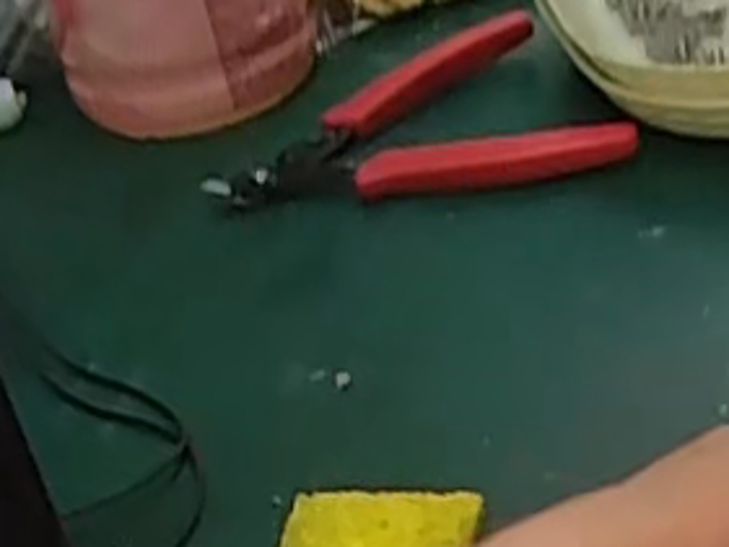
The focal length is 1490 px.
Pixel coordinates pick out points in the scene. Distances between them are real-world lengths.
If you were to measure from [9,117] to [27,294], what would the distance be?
0.383 feet

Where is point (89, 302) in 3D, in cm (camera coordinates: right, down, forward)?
(-7.2, 0.8, 39.5)

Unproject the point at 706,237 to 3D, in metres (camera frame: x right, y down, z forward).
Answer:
(0.085, -0.009, 0.366)

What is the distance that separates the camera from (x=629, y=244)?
0.372 meters

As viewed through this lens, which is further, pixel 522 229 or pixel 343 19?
pixel 343 19

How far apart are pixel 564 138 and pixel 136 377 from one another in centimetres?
13.0

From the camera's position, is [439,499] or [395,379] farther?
[395,379]

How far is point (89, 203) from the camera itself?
0.445 metres

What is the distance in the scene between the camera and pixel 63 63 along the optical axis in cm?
47.2

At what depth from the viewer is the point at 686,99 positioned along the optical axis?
15.06 inches

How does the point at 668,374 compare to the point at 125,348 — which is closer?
the point at 668,374

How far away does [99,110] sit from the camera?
47.4 cm

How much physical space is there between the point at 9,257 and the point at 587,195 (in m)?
0.165

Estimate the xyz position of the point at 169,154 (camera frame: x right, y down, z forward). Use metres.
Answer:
(-0.059, -0.036, 0.457)

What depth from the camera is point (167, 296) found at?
39.5 centimetres

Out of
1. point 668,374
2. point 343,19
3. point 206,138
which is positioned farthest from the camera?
point 343,19

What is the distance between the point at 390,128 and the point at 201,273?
81 millimetres

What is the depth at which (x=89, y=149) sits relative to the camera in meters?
0.475

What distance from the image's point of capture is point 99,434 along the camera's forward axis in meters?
0.348

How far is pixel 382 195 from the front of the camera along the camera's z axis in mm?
410

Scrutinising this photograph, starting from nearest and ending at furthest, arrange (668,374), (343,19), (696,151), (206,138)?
(668,374)
(696,151)
(206,138)
(343,19)

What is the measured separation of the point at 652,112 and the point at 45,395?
17.3 centimetres

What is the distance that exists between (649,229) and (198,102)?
0.156 metres
